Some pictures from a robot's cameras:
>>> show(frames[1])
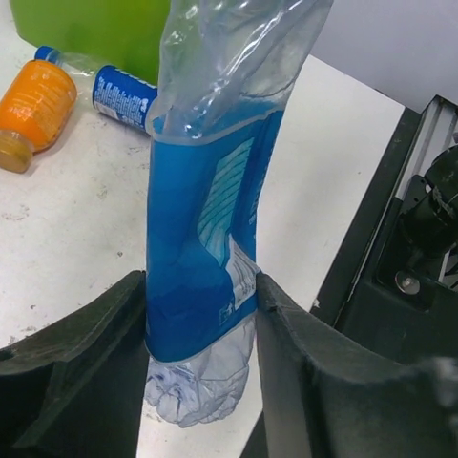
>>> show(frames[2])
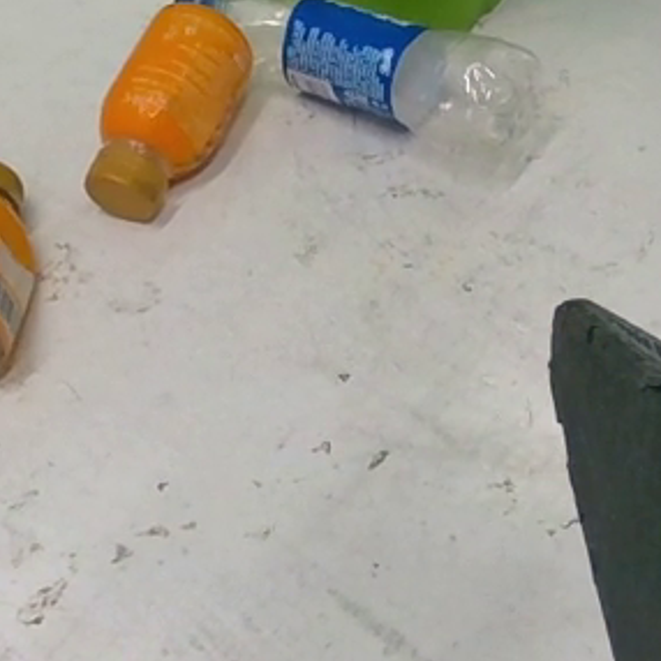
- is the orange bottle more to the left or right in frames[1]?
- Left.
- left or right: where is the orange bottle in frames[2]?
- Left.
